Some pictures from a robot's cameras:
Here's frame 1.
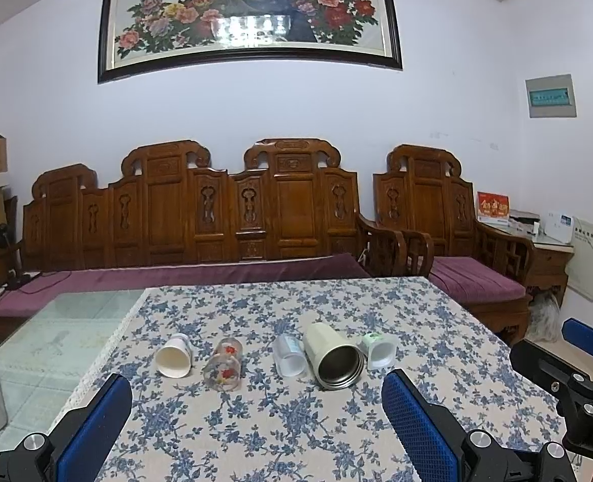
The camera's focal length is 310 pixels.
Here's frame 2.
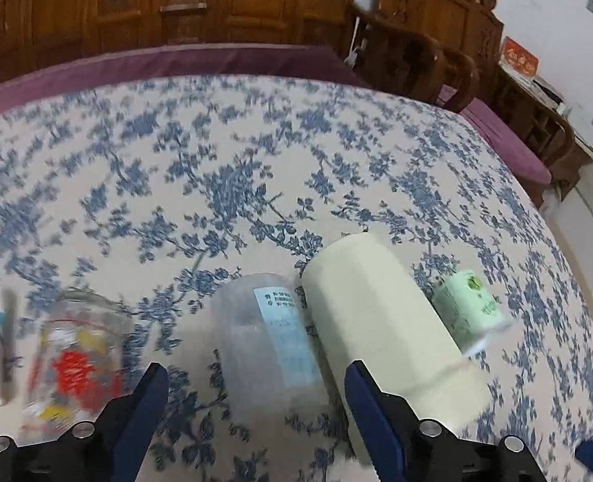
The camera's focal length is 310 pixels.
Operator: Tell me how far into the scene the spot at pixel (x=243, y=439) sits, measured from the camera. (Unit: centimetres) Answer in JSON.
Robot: {"value_cm": 16.8}
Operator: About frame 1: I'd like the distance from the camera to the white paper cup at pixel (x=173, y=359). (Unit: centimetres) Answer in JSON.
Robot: {"value_cm": 52.6}
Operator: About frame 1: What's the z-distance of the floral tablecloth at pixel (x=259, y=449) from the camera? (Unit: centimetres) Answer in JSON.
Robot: {"value_cm": 37.6}
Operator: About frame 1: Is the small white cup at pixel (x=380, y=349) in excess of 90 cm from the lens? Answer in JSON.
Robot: {"value": false}
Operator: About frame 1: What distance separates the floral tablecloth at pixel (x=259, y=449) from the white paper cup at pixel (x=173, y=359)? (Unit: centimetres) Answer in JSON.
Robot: {"value_cm": 25.0}
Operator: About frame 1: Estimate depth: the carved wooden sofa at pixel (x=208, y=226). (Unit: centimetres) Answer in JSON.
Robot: {"value_cm": 162.8}
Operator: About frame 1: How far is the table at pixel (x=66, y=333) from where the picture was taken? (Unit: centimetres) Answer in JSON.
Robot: {"value_cm": 65.6}
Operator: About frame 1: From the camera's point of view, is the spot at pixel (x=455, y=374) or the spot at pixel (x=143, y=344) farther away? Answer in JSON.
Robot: {"value": "spot at pixel (x=143, y=344)"}
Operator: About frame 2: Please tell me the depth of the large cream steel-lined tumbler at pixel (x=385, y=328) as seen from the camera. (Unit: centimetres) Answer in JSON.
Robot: {"value_cm": 15.9}
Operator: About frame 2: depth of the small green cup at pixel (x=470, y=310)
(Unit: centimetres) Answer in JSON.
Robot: {"value_cm": 21.7}
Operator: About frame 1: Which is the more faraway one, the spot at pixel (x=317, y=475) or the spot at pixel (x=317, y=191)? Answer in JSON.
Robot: {"value": "spot at pixel (x=317, y=191)"}
